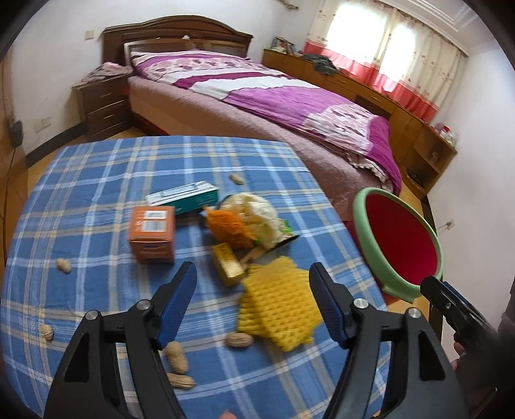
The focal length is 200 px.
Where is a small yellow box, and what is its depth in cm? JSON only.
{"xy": [231, 271], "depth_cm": 18.8}
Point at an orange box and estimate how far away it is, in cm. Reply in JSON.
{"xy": [153, 224], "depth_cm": 17.2}
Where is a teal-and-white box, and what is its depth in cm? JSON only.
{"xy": [195, 195], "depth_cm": 23.1}
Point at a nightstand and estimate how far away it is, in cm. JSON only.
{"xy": [104, 109], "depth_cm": 104.7}
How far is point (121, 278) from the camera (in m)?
0.17
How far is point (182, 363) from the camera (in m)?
0.13
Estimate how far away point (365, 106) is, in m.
2.27
